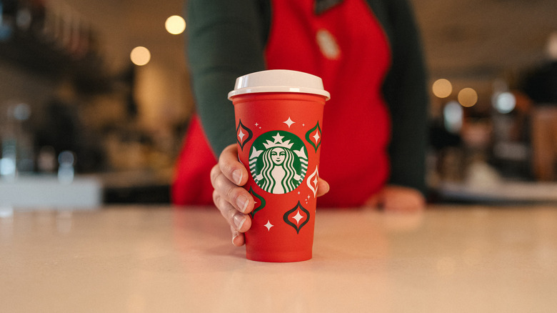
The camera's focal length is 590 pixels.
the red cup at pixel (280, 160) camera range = 51.7 centimeters.
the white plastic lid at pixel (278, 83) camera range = 51.5 centimeters.
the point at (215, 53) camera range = 69.6 centimeters.
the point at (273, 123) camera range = 51.6 centimeters.
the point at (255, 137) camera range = 52.1 centimeters.
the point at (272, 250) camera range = 53.8 centimeters.
